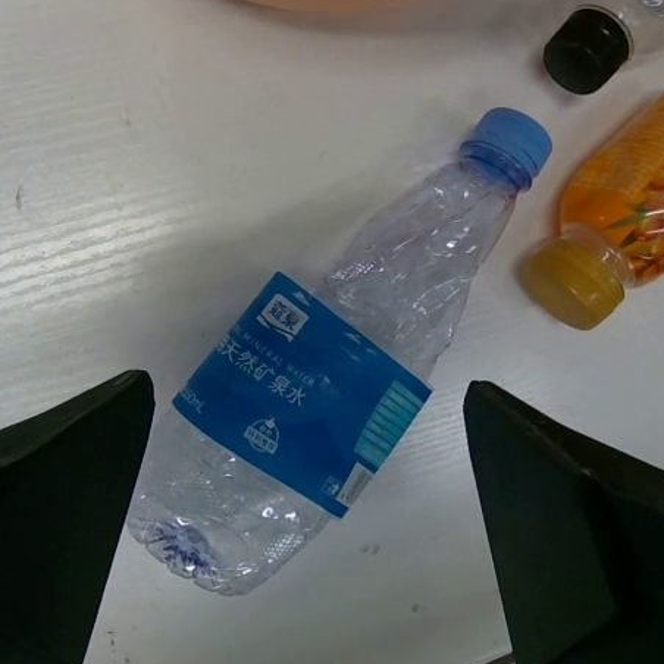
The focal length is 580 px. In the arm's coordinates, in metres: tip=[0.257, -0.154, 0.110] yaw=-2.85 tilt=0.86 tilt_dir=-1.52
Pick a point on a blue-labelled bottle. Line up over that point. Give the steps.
Blue-labelled bottle: pixel (307, 392)
Going straight down, the gripper lands at: (269, 361)
Error right in the image ~ 0.015 m
Error up in the image ~ -0.012 m
Image right, in the arm's axes = (cos(yaw), sin(yaw)) = (cos(-2.85), sin(-2.85)) = (-0.958, -0.287)
Image up, in the arm's axes = (-sin(yaw), cos(yaw)) = (0.287, -0.958)
Move = error right * image right + error up * image up = 0.015 * (-0.958, -0.287) + (-0.012) * (0.287, -0.958) = (-0.018, 0.007) m
Goal = tip + move = (0.257, -0.154) + (-0.018, 0.007) = (0.239, -0.147) m
Distance to move = sqrt((-0.018)**2 + 0.007**2) = 0.019 m
Lined up to begin with (within 0.02 m)? 0.019 < 0.02, so yes
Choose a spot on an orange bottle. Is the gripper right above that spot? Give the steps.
Orange bottle: pixel (660, 187)
Going straight down, the gripper lands at: (269, 361)
Error right in the image ~ 0.151 m
Error up in the image ~ 0.068 m
Image right, in the arm's axes = (cos(yaw), sin(yaw)) = (cos(-2.85), sin(-2.85)) = (-0.958, -0.287)
Image up, in the arm's axes = (-sin(yaw), cos(yaw)) = (0.287, -0.958)
Move = error right * image right + error up * image up = 0.151 * (-0.958, -0.287) + 0.068 * (0.287, -0.958) = (-0.125, -0.108) m
Goal = tip + move = (0.257, -0.154) + (-0.125, -0.108) = (0.132, -0.262) m
Distance to move = sqrt((-0.125)**2 + (-0.108)**2) = 0.165 m
Lined up (within 0.02 m)? 0.165 >= 0.02, so no
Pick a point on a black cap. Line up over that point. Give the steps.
Black cap: pixel (586, 47)
Going straight down, the gripper lands at: (269, 361)
Error right in the image ~ 0.126 m
Error up in the image ~ 0.123 m
Image right, in the arm's axes = (cos(yaw), sin(yaw)) = (cos(-2.85), sin(-2.85)) = (-0.958, -0.287)
Image up, in the arm's axes = (-sin(yaw), cos(yaw)) = (0.287, -0.958)
Move = error right * image right + error up * image up = 0.126 * (-0.958, -0.287) + 0.123 * (0.287, -0.958) = (-0.085, -0.154) m
Goal = tip + move = (0.257, -0.154) + (-0.085, -0.154) = (0.172, -0.308) m
Distance to move = sqrt((-0.085)**2 + (-0.154)**2) = 0.176 m
Lined up to begin with (within 0.02 m)? 0.176 >= 0.02, so no
